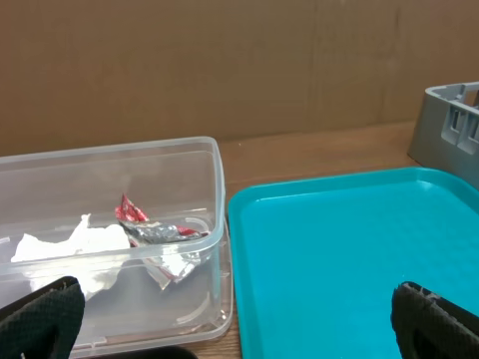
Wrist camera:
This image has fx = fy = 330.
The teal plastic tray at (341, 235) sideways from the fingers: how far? 11.4 centimeters right, approximately.
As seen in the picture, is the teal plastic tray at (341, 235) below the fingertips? No.
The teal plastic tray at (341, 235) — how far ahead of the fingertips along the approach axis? The teal plastic tray at (341, 235) is 22.6 centimeters ahead.
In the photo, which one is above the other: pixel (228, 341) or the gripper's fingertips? The gripper's fingertips appear above pixel (228, 341) in the photo.
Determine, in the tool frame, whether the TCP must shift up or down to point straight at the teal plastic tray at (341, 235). To aim directly at the teal plastic tray at (341, 235), the end effector must shift, in its own frame, down.
